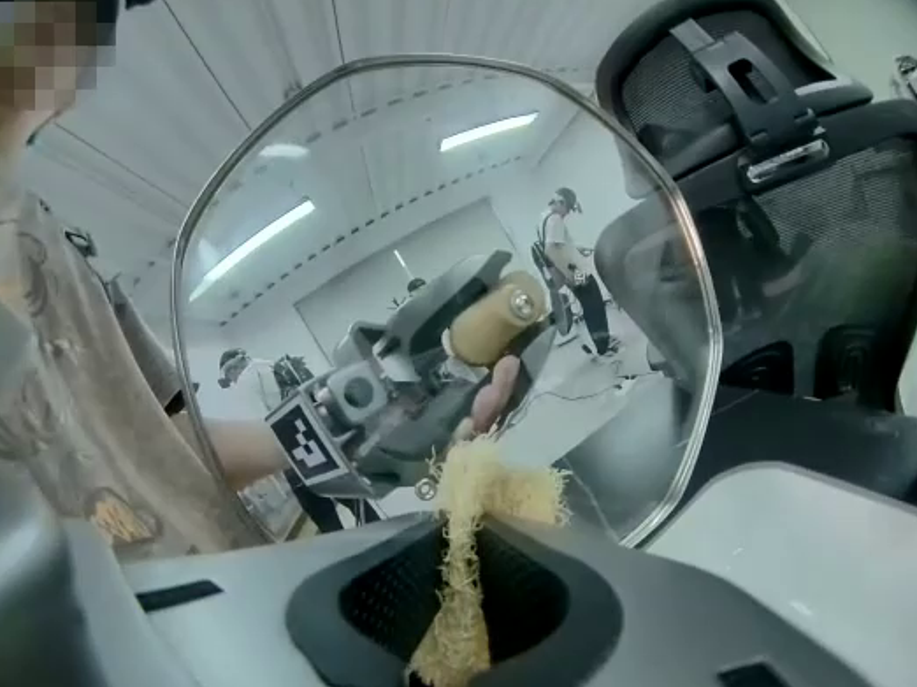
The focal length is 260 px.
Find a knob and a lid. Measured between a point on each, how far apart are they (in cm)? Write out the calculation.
Knob: at (489, 324), depth ≈ 14.0 cm
Lid: at (438, 239), depth ≈ 389.6 cm
Difference across the image ≈ 224.8 cm
Depth difference = 389.6 - 14.0 = 375.6 cm
Distance = √(difference across the image² + depth difference²) = √(224.8² + 375.6²) = 437.7 cm
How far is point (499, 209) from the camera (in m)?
3.892
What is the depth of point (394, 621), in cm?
6.8
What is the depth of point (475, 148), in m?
2.905
